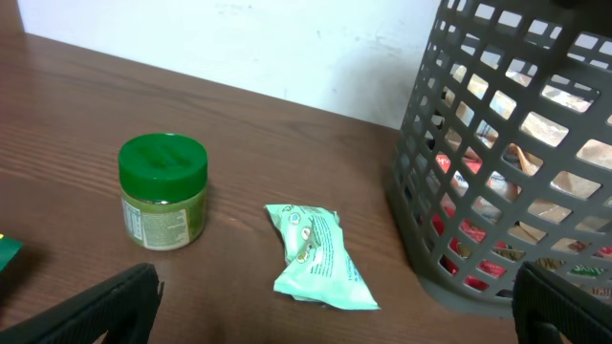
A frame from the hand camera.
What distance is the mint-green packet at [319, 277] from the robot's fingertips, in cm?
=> 15.3 cm.
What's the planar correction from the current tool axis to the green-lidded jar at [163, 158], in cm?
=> 11.4 cm left; 2.5 cm down.
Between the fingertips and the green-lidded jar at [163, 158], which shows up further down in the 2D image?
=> The fingertips.
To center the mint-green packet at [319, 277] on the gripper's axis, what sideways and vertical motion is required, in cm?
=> 0.9 cm right; 10.7 cm down.
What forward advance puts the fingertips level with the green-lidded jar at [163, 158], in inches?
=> 6.0 in.
